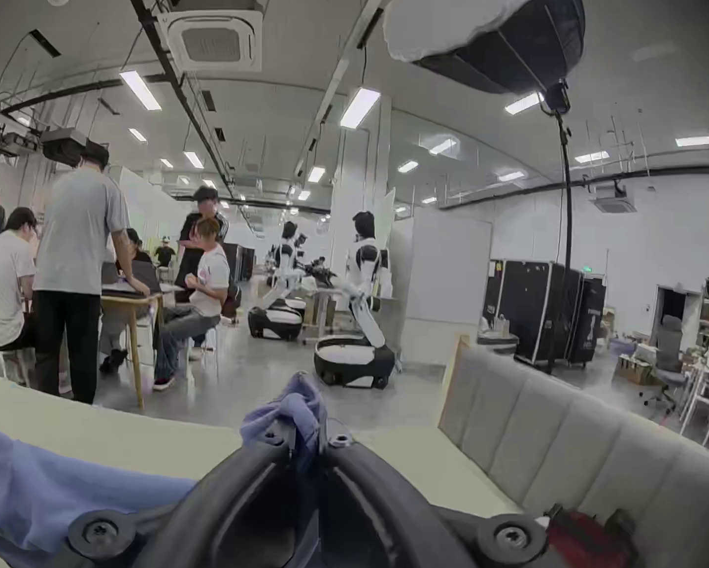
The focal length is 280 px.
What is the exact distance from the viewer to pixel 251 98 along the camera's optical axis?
17.556 ft

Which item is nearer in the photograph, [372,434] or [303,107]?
[372,434]

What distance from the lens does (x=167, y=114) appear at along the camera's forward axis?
186.82 inches

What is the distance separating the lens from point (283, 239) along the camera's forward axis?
3494 millimetres

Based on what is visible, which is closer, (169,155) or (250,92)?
(250,92)

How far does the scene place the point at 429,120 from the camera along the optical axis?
617.1cm

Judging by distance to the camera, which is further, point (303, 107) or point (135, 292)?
point (303, 107)

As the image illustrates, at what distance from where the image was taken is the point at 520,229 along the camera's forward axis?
6.294 meters

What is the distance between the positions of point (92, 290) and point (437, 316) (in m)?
3.017

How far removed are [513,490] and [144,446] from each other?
1.045 meters

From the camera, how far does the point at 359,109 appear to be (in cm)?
364.4

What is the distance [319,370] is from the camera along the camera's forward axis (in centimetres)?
242.5

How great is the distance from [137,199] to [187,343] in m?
5.876

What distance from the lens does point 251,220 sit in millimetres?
7183

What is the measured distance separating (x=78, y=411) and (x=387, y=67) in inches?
238.23

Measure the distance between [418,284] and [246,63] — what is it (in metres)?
3.121

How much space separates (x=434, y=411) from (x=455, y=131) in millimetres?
7014

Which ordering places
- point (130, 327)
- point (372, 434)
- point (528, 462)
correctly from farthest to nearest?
point (130, 327) → point (372, 434) → point (528, 462)

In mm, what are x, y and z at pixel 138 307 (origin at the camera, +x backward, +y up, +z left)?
(-1343, -131, 1296)

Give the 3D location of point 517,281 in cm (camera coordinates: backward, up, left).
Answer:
(-371.7, 6.6, -240.0)

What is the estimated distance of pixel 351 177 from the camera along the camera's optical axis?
224.93 inches

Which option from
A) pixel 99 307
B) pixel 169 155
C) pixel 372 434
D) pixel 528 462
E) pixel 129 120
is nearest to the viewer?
pixel 528 462

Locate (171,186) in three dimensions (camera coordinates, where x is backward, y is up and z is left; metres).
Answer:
(-6.334, 2.818, 4.937)
